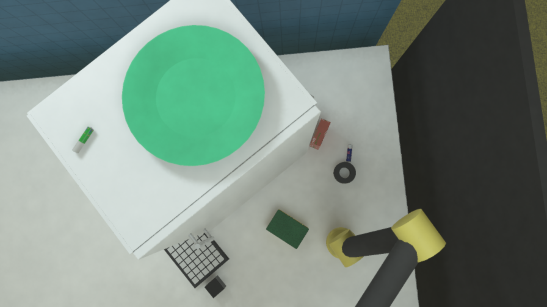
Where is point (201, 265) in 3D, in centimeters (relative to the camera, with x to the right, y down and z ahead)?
(-21.0, 32.6, 120.7)

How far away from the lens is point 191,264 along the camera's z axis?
3.963 ft

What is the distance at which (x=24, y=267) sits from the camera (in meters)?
1.244

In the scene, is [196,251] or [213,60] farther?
[196,251]

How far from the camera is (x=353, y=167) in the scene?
1.216 metres

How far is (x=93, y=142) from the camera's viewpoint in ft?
2.142

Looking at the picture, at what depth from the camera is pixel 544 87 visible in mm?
2018

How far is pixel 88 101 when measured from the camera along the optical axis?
660 millimetres

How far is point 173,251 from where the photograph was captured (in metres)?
1.217

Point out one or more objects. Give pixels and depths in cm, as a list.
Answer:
- battery (83, 139): 64.4 cm
- box (320, 134): 116.2 cm
- cube (215, 286): 117.5 cm

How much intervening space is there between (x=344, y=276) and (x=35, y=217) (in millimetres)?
945

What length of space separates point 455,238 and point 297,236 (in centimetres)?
42.0

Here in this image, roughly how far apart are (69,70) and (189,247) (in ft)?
2.584

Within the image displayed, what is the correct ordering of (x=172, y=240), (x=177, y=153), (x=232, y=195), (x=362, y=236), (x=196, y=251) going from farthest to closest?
(x=196, y=251) > (x=362, y=236) > (x=232, y=195) > (x=172, y=240) > (x=177, y=153)

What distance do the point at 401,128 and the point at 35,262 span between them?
1275mm

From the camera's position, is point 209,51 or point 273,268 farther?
point 273,268

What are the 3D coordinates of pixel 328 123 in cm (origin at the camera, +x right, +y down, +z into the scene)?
(15.3, -8.3, 116.4)

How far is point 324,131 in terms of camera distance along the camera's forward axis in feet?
3.812
